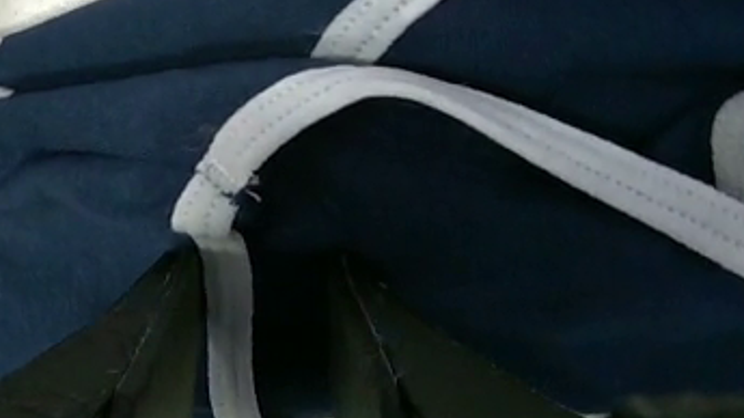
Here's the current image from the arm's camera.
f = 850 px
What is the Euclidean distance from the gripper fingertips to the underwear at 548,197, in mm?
Around 53 mm.
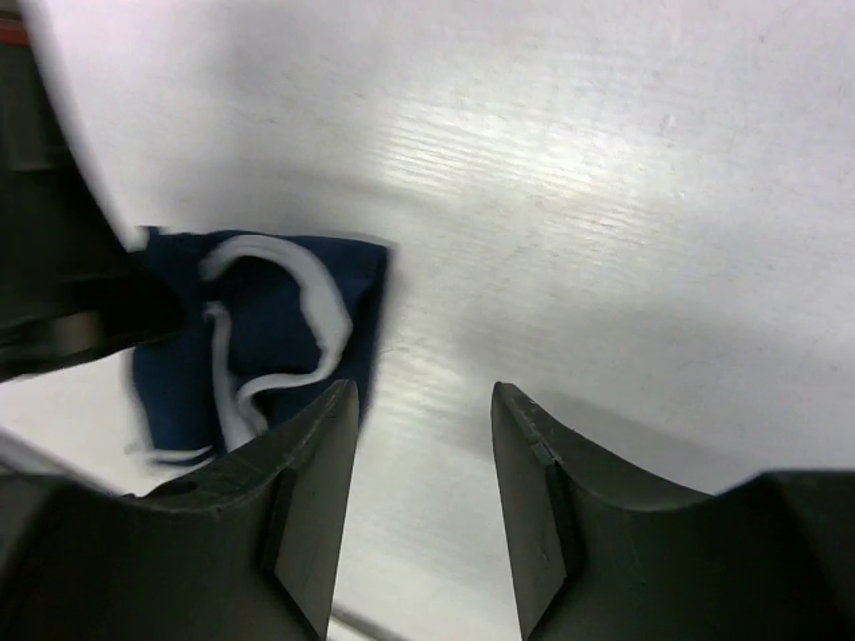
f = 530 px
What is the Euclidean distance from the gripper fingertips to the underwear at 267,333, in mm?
Around 82 mm.
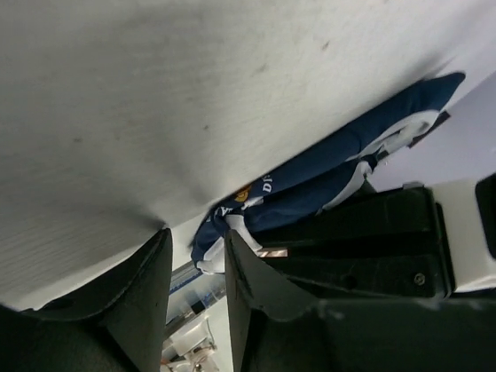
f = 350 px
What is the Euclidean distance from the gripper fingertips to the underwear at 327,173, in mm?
Around 95 mm.
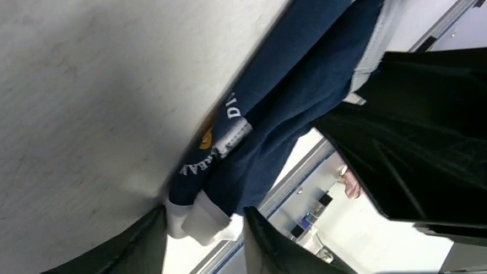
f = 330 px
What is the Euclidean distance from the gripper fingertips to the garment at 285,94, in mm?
Around 61 mm.
